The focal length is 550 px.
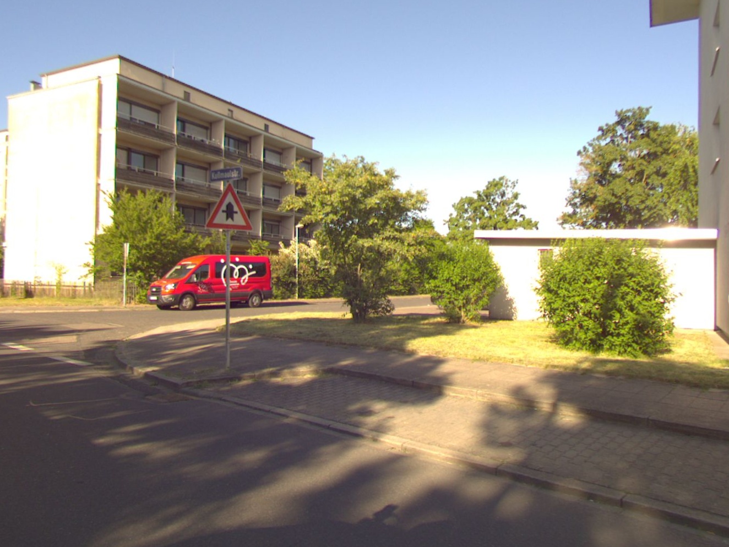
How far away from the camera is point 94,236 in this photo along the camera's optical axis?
30566mm

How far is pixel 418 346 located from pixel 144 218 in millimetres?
20447

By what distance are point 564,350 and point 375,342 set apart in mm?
3591

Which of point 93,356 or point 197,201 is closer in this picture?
point 93,356

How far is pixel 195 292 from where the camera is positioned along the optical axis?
23919 mm

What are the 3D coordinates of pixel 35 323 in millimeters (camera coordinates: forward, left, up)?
(17176, 10204, -1494)

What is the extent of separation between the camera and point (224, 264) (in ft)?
83.5

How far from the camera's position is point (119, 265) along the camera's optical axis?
26.2 metres

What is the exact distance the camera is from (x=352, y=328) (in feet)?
46.2

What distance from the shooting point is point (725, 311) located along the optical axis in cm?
1268

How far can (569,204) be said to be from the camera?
4307 cm

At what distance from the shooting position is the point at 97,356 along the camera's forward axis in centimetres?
1119

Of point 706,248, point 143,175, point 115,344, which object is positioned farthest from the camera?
point 143,175

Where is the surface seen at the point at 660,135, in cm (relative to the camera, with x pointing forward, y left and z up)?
(3958, -2156, 980)

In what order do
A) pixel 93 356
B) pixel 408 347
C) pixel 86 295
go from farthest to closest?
pixel 86 295, pixel 93 356, pixel 408 347

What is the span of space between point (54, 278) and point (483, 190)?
3578cm

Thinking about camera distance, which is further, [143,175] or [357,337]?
[143,175]

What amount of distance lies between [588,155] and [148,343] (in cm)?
3970

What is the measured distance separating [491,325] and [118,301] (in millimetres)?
18228

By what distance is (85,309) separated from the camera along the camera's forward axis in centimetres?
2392

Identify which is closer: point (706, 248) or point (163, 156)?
point (706, 248)

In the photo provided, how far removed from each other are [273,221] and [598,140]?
2619 cm

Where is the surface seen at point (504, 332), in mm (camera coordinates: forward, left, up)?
(13419, -3416, -1398)
